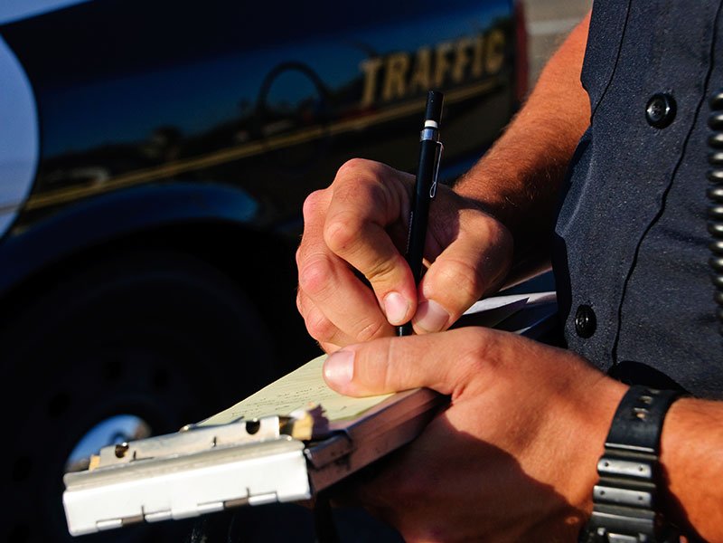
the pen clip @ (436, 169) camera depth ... 0.729 m.
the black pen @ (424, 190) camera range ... 0.724 m.
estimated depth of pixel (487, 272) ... 0.709 m.
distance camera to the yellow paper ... 0.642 m.
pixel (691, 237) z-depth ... 0.651 m.
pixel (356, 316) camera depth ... 0.708 m.
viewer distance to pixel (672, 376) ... 0.663 m.
